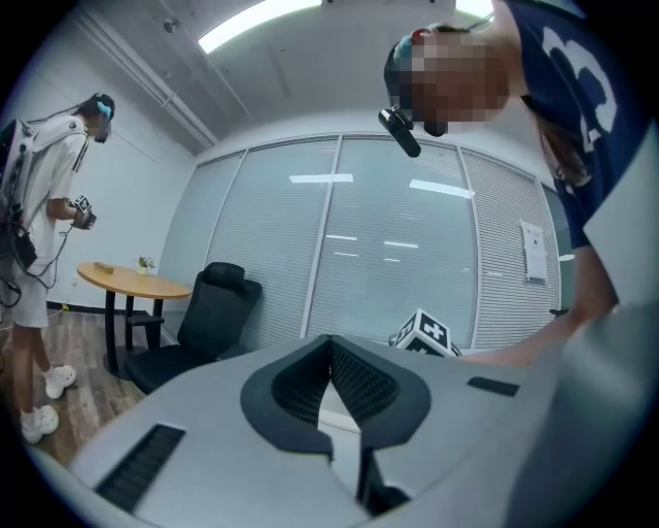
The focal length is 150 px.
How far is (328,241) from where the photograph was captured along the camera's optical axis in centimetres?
106.2

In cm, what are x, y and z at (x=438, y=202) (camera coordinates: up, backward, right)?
(43.5, -96.0, 79.1)

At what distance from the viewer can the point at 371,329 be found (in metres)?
0.90

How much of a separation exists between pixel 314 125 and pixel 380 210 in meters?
1.27

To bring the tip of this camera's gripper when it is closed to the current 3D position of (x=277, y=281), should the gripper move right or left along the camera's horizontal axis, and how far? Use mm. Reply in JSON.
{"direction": "left", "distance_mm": 383}

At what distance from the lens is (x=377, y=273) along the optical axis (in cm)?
95.7

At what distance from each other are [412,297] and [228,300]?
1.21 m

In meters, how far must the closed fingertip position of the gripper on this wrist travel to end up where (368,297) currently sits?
0.88

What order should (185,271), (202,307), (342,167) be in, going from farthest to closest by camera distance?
(185,271), (342,167), (202,307)

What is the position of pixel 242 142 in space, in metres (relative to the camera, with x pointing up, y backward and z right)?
(1.530, -1.548, -1.115)

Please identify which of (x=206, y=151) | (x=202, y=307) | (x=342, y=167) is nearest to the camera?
(x=202, y=307)

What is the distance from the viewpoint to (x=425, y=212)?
96.6 cm

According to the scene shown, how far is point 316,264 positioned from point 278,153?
1.25 meters

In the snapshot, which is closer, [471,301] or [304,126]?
[471,301]

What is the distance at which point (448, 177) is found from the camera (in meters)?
0.98

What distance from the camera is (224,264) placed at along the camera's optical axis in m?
1.00

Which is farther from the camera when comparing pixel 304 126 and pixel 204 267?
pixel 304 126

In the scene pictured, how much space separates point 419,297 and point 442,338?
809 millimetres

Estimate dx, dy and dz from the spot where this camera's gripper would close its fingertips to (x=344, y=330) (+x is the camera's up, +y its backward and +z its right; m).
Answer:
(-0.377, -0.819, 0.085)

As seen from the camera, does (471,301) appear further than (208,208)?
No

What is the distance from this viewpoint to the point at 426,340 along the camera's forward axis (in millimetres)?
172

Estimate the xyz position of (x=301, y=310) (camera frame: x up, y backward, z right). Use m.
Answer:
(-0.327, -1.006, -0.190)

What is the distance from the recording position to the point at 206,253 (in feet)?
4.20

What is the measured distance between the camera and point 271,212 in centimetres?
120.8

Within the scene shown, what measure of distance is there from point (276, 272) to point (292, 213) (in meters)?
0.47

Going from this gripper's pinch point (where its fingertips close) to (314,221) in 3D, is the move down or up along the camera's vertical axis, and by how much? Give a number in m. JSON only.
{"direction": "up", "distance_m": 0.353}

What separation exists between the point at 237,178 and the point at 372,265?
1.61 metres
